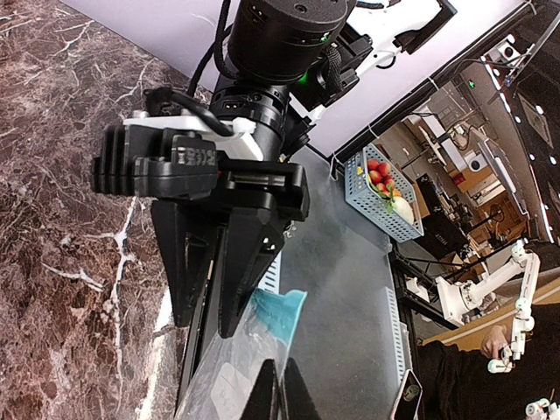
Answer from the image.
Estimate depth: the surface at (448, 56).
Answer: roughly 0.562 metres
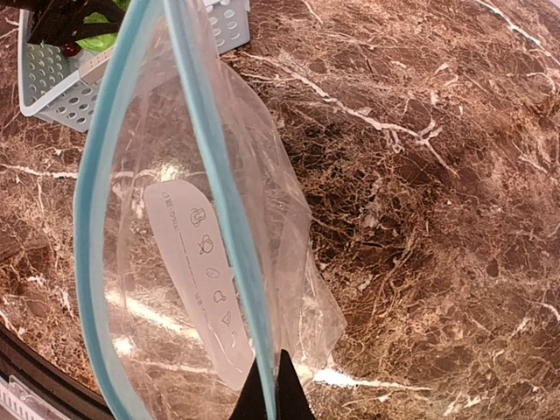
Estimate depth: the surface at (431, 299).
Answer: roughly 0.223 metres
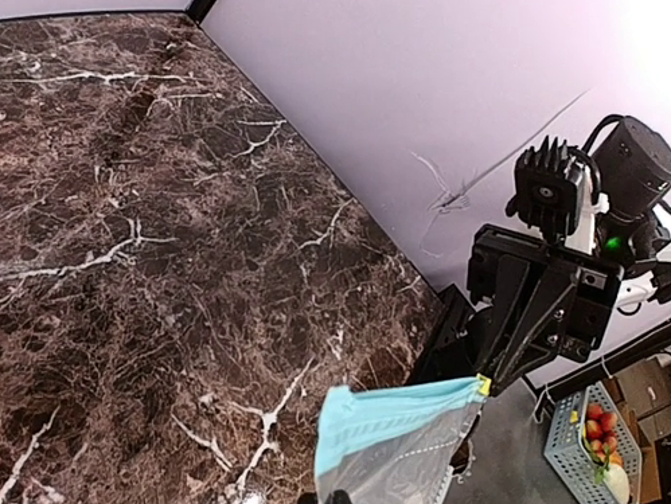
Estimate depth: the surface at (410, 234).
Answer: roughly 0.820 metres
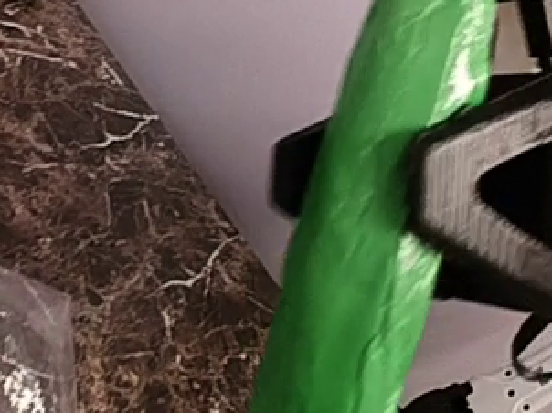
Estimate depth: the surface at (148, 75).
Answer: roughly 0.826 metres
